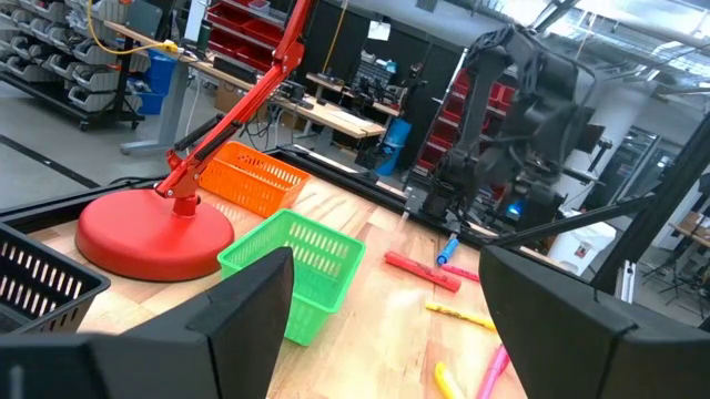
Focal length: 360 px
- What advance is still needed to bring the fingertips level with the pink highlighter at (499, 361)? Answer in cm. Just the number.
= 22.9
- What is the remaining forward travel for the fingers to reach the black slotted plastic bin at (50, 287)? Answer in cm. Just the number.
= 11.6
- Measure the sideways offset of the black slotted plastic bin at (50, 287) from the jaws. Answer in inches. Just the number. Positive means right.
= -8.9
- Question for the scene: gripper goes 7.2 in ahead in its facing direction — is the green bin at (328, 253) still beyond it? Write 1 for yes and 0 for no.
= 1
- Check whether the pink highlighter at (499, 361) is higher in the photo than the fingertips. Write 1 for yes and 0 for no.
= 0
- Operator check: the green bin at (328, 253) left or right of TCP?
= left
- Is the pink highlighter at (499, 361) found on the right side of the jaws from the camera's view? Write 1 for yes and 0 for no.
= 1
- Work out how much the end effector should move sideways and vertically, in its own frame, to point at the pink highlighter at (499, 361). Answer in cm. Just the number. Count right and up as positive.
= (15.3, -25.8)
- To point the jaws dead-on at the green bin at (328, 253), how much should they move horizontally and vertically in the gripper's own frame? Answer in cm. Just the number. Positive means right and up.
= (-4.7, -15.3)
